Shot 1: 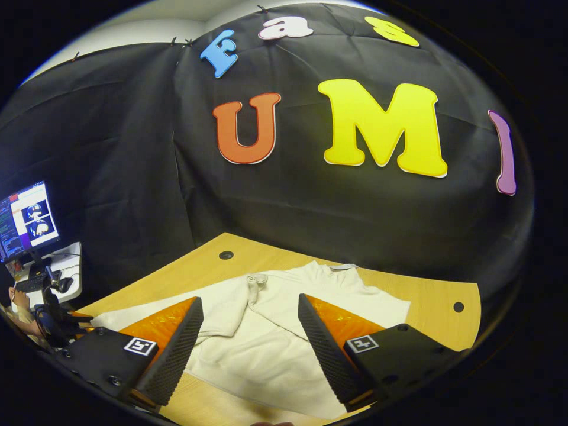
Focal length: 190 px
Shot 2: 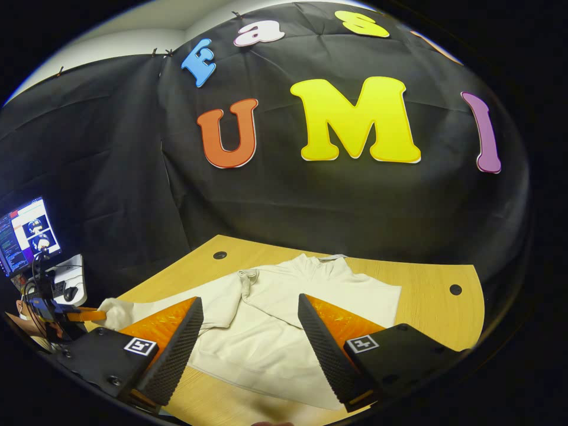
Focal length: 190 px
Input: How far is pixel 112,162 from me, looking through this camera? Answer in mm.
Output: Around 631 mm.
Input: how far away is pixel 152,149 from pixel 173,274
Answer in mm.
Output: roughly 750 mm
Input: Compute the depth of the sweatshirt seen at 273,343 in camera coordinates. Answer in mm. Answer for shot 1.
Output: 305 mm, roughly.
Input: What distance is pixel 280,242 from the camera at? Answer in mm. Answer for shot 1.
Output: It's roughly 737 mm from the lens.
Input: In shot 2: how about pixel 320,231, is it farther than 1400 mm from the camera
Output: No.
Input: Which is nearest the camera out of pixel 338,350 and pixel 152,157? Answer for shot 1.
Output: That would be pixel 338,350.
